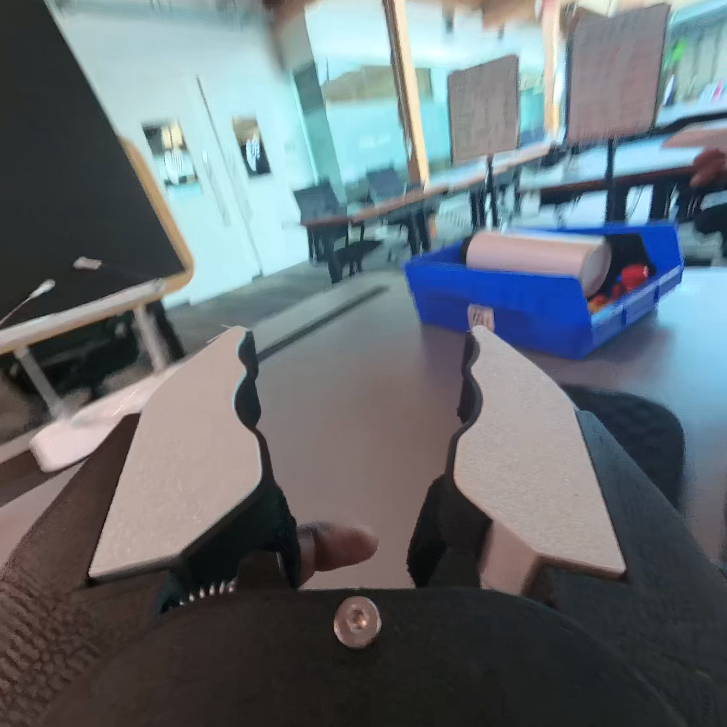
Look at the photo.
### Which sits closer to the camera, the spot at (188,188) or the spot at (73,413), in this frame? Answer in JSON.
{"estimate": "spot at (73,413)"}

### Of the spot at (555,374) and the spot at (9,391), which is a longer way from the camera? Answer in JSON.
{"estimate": "spot at (9,391)"}

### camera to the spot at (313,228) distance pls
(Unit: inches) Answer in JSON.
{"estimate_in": 108.0}

